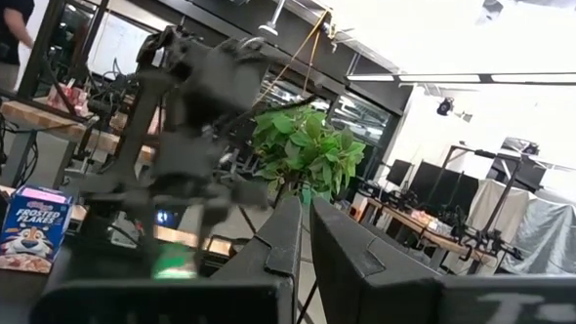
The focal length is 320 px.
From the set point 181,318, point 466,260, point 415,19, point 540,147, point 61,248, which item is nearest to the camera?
point 181,318

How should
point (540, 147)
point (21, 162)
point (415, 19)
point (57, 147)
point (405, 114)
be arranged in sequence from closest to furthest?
point (21, 162), point (57, 147), point (415, 19), point (540, 147), point (405, 114)

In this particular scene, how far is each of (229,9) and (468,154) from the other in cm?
354.7

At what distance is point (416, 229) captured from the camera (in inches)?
124.56

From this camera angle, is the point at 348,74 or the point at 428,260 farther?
the point at 348,74

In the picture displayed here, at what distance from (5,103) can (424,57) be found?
4.44 m

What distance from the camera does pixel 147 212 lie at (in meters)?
0.33

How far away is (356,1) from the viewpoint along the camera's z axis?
3887 millimetres

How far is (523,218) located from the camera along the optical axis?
3597 millimetres

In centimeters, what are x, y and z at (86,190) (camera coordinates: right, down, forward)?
(-38.0, 5.4, 58.9)

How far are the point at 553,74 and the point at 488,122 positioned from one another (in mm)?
1314

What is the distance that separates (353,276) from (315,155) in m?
0.49

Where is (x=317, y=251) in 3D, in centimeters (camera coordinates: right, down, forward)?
(0.9, 2.6, 9.2)

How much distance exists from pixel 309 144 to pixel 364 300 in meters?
0.50

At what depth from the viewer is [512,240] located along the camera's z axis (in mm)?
3467

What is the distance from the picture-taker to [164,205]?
1.093ft

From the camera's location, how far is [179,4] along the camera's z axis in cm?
392.8

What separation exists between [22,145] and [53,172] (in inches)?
13.30

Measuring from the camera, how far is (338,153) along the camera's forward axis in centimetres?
56.3

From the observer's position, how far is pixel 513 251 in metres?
3.38

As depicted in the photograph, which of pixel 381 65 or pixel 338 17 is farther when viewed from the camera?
pixel 381 65

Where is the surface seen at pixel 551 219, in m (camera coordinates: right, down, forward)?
(2.905, 0.631, 3.542)

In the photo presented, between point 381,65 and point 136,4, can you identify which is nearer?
point 136,4
